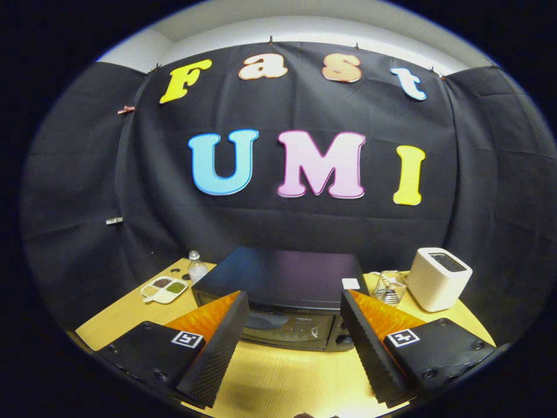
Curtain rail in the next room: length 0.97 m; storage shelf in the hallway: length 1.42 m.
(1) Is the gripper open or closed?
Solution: The gripper is open, with a wide gap between its two fingers.
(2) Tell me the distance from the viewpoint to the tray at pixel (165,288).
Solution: 19.8 inches.
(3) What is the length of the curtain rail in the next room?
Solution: 0.97 m
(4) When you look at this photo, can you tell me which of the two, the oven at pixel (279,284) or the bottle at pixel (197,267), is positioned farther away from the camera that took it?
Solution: The bottle.
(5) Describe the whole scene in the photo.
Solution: A wide fisheye view shows a light wooden table with a dark oven-like appliance in the middle, a white appliance on one side and a small divided dish on the other. Behind it hangs a black cloth with large colourful letters reading "Fast UMI". Two gripper fingers with orange inner surfaces and black-and-white markers reach in from the bottom.
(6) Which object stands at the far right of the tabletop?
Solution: A white toaster
